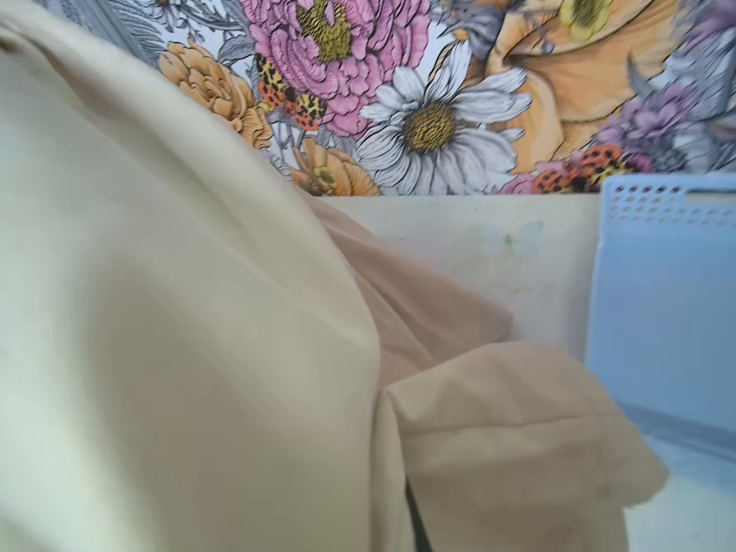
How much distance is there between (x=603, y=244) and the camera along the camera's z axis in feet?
1.453

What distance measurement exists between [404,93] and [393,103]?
0.087ft

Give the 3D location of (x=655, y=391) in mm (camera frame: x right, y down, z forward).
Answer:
(311, 117, 314)

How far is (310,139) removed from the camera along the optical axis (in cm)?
69.8

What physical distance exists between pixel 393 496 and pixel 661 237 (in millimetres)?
548

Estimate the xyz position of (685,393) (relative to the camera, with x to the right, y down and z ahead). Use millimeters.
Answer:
(335, 115, 305)

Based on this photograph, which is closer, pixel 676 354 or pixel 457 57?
pixel 676 354

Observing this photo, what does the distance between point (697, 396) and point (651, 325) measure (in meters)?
0.081

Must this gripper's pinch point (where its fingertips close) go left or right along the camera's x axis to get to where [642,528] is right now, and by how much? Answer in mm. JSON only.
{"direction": "right", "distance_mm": 245}

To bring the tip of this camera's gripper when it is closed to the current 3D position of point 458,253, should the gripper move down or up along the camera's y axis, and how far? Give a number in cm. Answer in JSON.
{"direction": "up", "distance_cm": 8.9}

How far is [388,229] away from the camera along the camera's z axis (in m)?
0.626

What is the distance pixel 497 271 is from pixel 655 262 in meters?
0.199

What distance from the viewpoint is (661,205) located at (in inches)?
15.79

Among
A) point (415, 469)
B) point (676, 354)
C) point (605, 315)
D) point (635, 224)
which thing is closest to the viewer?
point (415, 469)

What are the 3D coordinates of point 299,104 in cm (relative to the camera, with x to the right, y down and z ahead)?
(-13.6, -32.1, 64.7)

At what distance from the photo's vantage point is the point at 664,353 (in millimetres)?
333

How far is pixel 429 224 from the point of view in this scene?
1.960 feet

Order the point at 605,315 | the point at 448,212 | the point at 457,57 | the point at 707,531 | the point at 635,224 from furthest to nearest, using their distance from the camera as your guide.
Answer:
the point at 448,212, the point at 457,57, the point at 635,224, the point at 605,315, the point at 707,531

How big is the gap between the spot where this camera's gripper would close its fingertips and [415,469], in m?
0.019

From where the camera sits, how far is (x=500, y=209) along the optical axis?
1.843 ft

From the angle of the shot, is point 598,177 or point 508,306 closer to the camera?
point 508,306

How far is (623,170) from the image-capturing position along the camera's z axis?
492mm

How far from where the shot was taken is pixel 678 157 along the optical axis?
448mm

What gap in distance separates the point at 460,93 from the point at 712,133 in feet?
1.143

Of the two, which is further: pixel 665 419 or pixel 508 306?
pixel 508 306

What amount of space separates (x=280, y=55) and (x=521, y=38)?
40.9 cm

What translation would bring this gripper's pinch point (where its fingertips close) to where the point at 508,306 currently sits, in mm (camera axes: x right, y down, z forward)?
(199, -13, 342)
